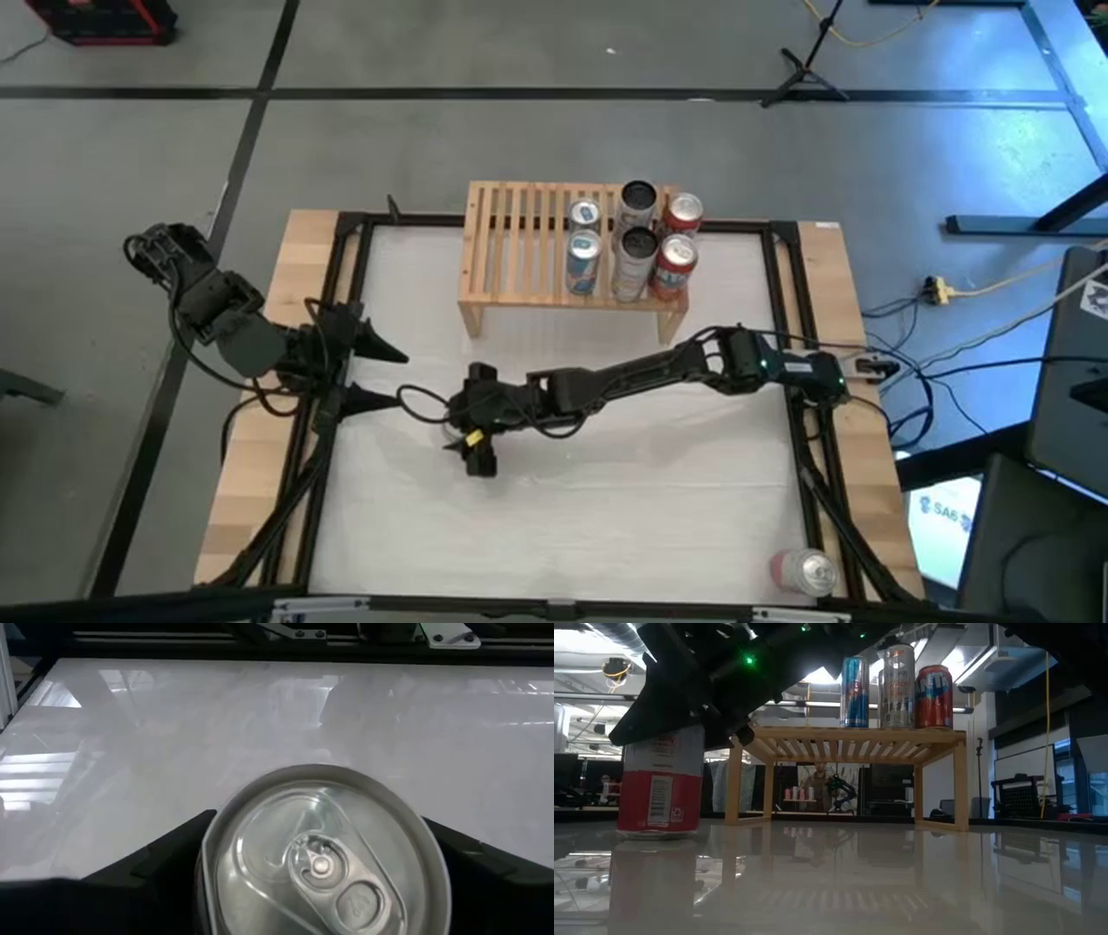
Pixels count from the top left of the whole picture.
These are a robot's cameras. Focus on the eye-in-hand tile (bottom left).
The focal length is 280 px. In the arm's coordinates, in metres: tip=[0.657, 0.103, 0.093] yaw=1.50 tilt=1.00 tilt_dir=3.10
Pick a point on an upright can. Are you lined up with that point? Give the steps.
Upright can: at (322, 861)
Going straight down, the gripper lands at: (303, 827)
Gap right in the image ≈ 0.003 m
Gap up in the image ≈ -0.025 m
Image right, in the arm's axes = (cos(yaw), sin(yaw)) = (cos(1.50), sin(1.50)) = (0.071, 0.997)
Image up, in the arm's axes = (-sin(yaw), cos(yaw)) = (-0.997, 0.071)
Move = gap right * image right + gap up * image up = 0.003 * (0.071, 0.997) + (-0.025) * (-0.997, 0.071) = (0.025, 0.001) m
Goal = tip + move = (0.657, 0.103) + (0.025, 0.001) = (0.682, 0.104) m
Distance to move = sqrt(0.025^2 + 0.001^2) = 0.025 m
Lined up (within 0.02 m)? 0.025 >= 0.02, so no
